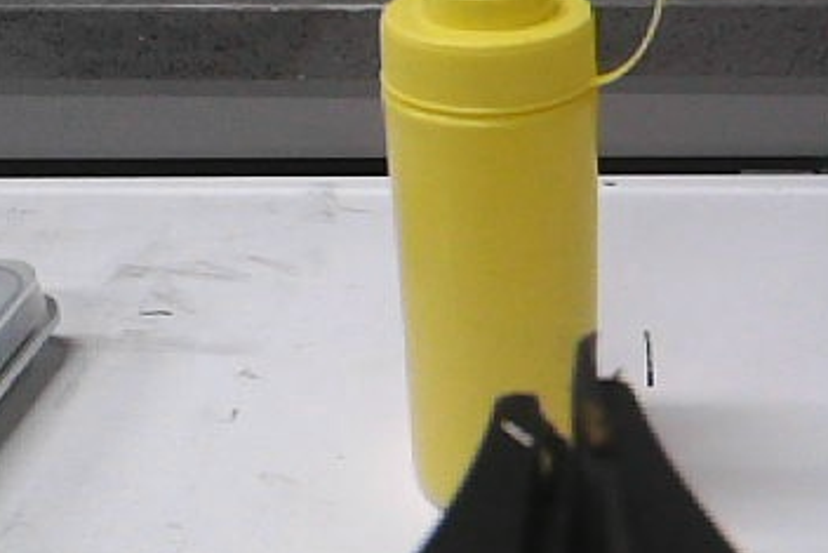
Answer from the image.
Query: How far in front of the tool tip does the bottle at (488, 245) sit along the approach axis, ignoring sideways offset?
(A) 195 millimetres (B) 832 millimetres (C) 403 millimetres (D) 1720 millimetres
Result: (A)
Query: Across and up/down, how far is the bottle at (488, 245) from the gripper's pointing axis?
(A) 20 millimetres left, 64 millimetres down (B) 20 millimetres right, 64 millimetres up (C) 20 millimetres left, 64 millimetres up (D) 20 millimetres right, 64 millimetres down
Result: (A)
